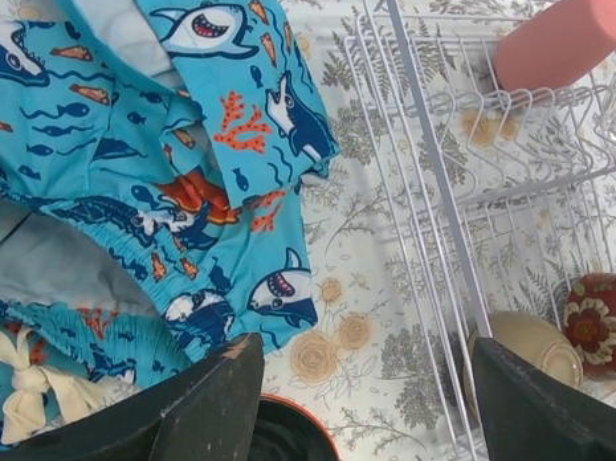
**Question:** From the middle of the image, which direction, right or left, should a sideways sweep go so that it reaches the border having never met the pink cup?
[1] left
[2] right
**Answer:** 1

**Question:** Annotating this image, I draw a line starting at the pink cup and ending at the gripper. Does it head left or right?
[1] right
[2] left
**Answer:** 2

